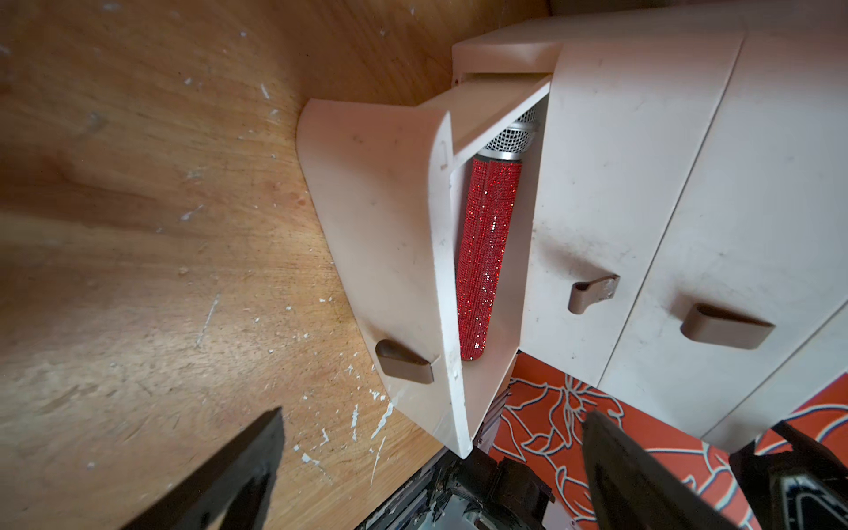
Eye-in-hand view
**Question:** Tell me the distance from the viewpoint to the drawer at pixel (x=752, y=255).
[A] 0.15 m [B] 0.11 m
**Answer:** [A] 0.15 m

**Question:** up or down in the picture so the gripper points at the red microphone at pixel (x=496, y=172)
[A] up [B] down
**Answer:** [A] up

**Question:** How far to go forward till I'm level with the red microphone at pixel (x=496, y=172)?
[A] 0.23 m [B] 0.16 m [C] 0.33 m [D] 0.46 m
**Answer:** [B] 0.16 m

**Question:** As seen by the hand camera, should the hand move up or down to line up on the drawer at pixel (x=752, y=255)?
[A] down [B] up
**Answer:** [B] up

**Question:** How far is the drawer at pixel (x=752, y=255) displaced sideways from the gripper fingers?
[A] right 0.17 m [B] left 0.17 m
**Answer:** [A] right 0.17 m

